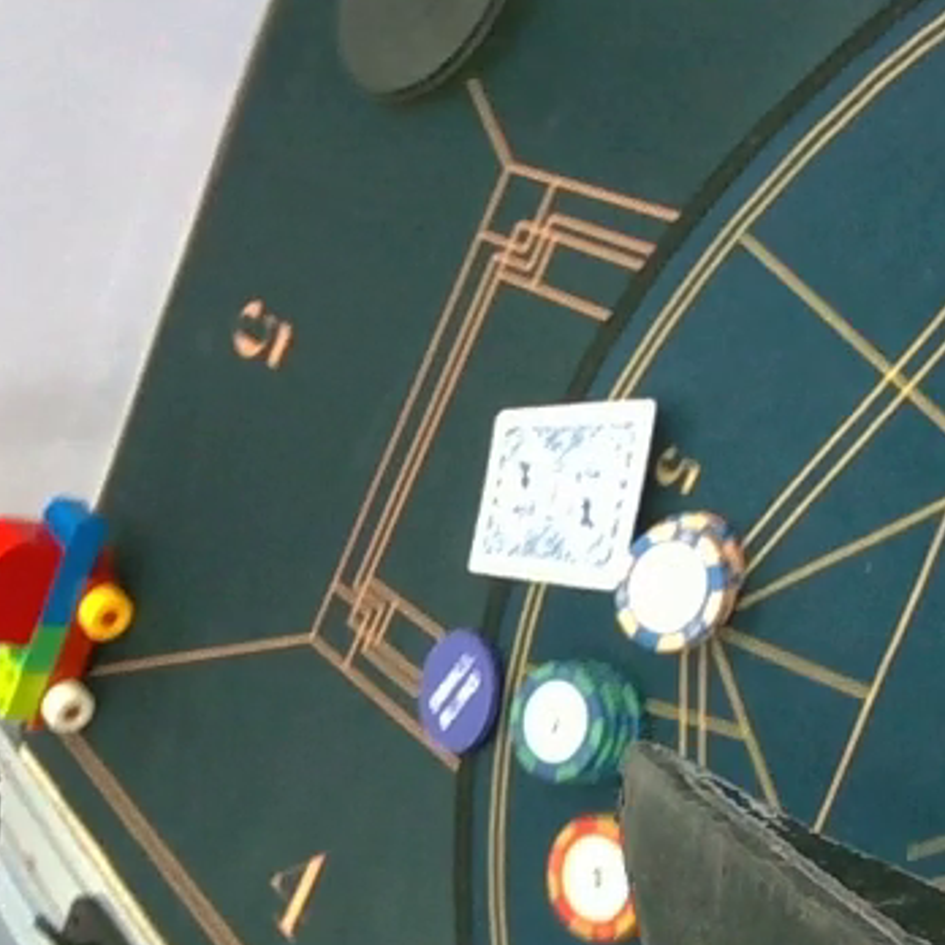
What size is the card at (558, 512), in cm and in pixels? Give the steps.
Actual size ≈ 6.6 cm
Edge pixels: (546, 581), (580, 403)
Apparent size = √((580 − 546)² + (581 − 403)²) = 181 px
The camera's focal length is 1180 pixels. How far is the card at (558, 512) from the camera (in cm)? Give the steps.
Depth = focal length × actual size / apparent size = 1180 × 6.6 / 181 = 43.0 cm
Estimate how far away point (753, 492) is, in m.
0.378
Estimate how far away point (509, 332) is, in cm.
46.7
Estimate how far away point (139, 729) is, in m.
0.645
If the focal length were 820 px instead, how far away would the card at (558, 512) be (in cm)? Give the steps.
Depth = focal length × actual size / apparent size = 820 × 6.6 / 181 = 29.9 cm
